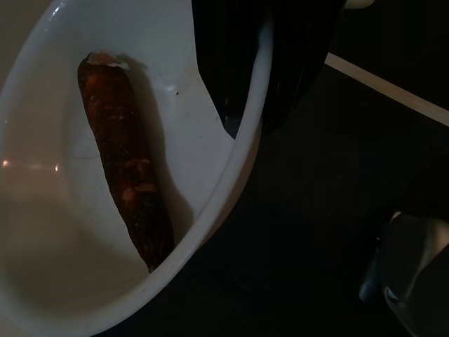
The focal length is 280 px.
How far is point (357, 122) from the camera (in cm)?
42.0
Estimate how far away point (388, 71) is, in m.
0.431
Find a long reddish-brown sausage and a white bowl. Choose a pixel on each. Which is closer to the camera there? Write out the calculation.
Long reddish-brown sausage: pixel (127, 169), depth ~ 12.0 cm
White bowl: pixel (43, 232), depth ~ 14.8 cm
Comparison: 12.0 < 14.8
Closer to the camera: long reddish-brown sausage
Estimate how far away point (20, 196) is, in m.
0.158
